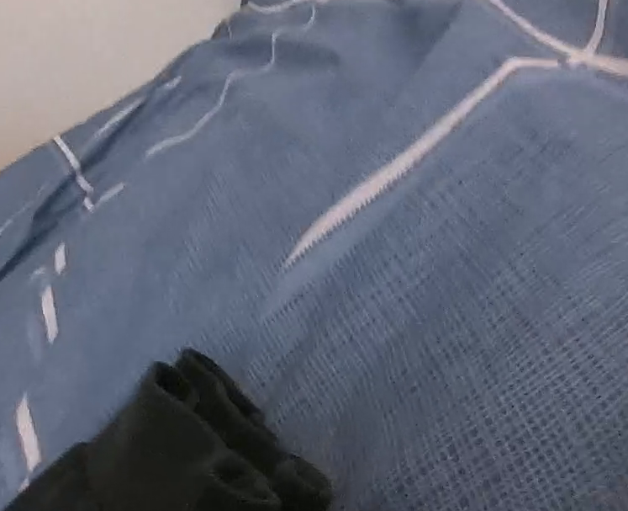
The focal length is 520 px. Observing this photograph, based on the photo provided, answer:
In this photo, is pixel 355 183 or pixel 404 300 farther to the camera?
pixel 355 183

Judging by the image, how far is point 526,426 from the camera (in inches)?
3.73

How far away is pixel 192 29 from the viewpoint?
31.77 inches

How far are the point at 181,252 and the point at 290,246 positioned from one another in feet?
0.280

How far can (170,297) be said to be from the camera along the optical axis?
232 mm

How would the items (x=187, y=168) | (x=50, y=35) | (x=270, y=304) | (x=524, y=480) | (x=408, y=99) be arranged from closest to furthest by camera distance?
(x=524, y=480) → (x=270, y=304) → (x=408, y=99) → (x=187, y=168) → (x=50, y=35)

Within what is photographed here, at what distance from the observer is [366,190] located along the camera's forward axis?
0.180m

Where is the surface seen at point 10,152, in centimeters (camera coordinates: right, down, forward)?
(-51.7, -21.3, 79.9)

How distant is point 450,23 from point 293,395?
0.609 ft

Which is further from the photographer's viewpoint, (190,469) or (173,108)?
(173,108)

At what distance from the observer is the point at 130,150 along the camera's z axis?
1.807ft

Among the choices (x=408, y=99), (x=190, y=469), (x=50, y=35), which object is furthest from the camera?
(x=50, y=35)

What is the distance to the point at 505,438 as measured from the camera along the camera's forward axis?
0.096 metres

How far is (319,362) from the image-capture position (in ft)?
0.466

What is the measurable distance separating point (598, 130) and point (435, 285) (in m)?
0.073

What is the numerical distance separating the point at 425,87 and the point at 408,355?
0.399ft

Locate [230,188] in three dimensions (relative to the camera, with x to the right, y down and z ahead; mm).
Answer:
(-42, -35, 265)

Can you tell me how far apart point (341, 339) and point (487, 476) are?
2.36 inches

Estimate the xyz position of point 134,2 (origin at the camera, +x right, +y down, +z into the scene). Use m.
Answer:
(-0.269, -0.445, 0.765)

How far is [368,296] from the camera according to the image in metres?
0.147

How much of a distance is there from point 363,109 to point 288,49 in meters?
0.170

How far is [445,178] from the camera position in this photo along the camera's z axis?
159 mm

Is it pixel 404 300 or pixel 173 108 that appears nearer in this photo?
pixel 404 300
